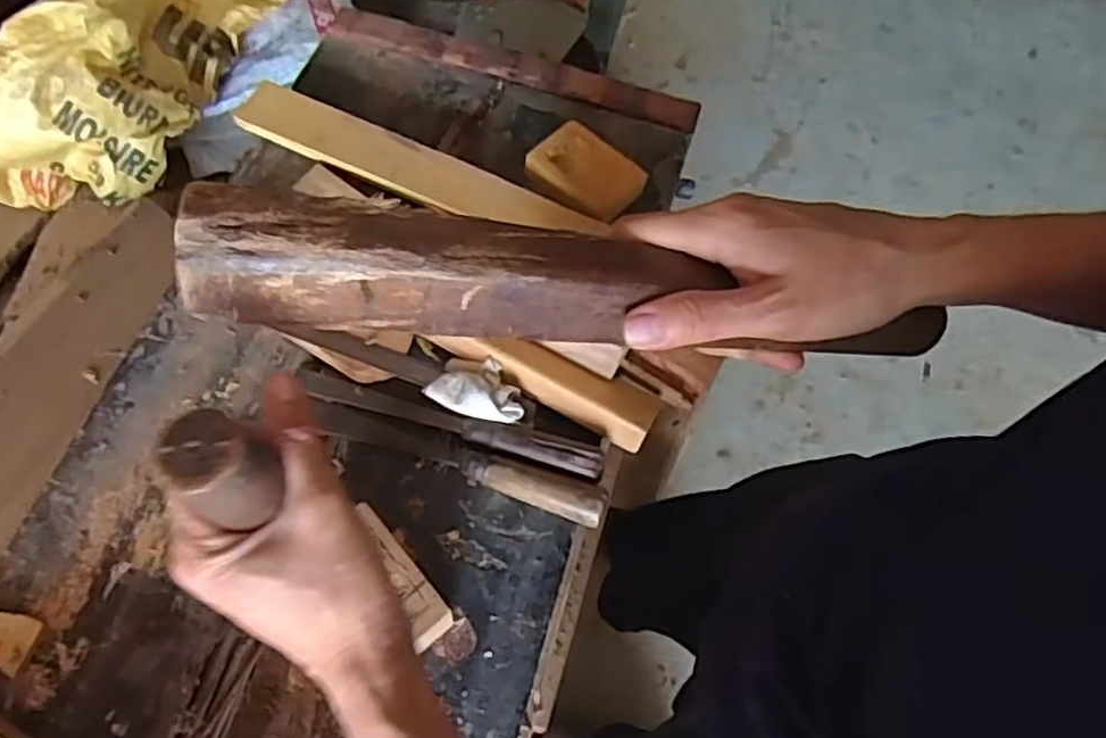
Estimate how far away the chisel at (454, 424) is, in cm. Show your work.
Edge pixels: (296, 373), (603, 463)
Actual size ≈ 25.1 cm
Apparent size = sqrt((603 - 296)^2 + (463 - 373)^2) = 320 px
Focal length ≈ 760 px
Depth = focal length * actual size / apparent size = 760 * 25.1 / 320 = 59.6 cm
